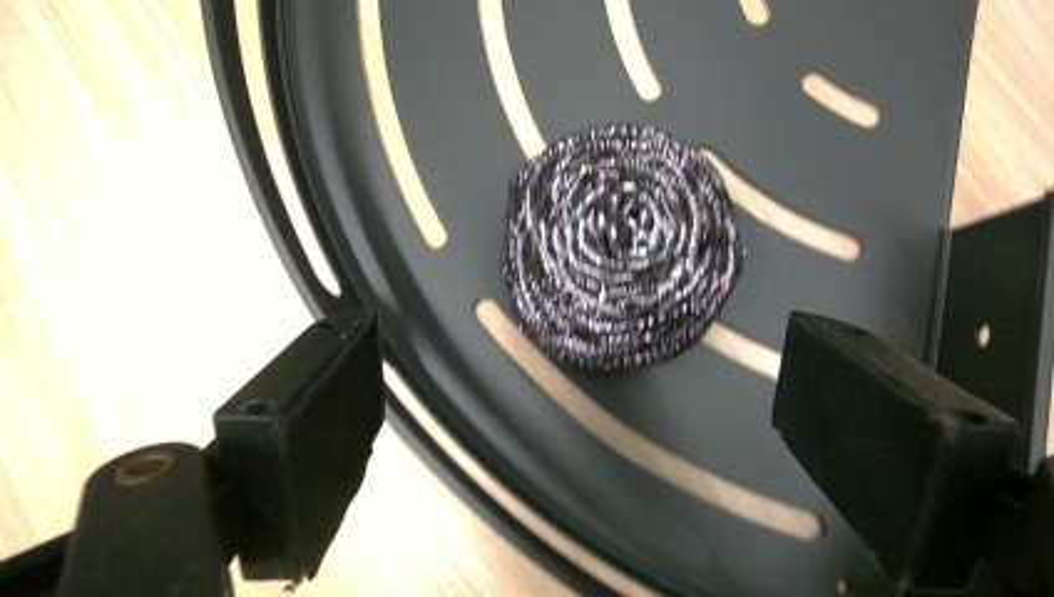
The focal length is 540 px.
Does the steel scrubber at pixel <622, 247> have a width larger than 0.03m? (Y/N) Y
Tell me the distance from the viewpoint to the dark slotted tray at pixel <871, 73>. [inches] About 6.5in
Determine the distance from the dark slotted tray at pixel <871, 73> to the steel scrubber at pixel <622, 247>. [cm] About 10.8cm
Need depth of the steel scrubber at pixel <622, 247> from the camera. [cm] About 12.7cm
